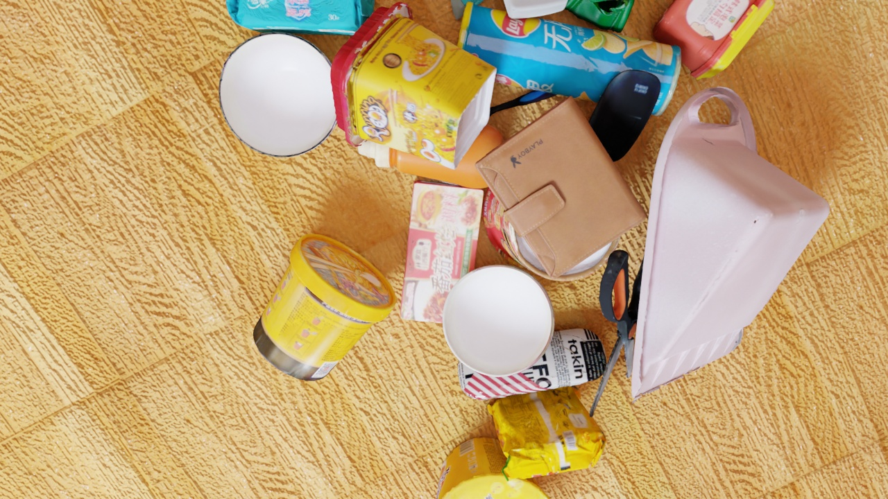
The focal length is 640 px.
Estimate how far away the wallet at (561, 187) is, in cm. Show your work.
Endpoints: (525, 127), (602, 249)
Actual span ≈ 13.0 cm
Span in the image = sqrt((602 - 525)^2 + (249 - 127)^2) = 144 px
Depth = focal length * actual span / span in the image = 640 * 13.0 / 144 = 57.8 cm
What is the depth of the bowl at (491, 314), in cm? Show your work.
Endpoints: (442, 321), (554, 321)
Actual span ≈ 11.7 cm
Span in the image = 554 - 442 = 112 px
Depth = focal length * actual span / span in the image = 640 * 11.7 / 112 = 66.9 cm
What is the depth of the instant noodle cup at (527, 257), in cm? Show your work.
Endpoints: (483, 201), (614, 250)
Actual span ≈ 14.2 cm
Span in the image = sqrt((614 - 483)^2 + (250 - 201)^2) = 140 px
Depth = focal length * actual span / span in the image = 640 * 14.2 / 140 = 64.9 cm
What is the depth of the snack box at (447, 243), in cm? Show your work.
Endpoints: (449, 184), (434, 322)
Actual span ≈ 15.2 cm
Span in the image = sqrt((449 - 434)^2 + (322 - 184)^2) = 139 px
Depth = focal length * actual span / span in the image = 640 * 15.2 / 139 = 70.0 cm
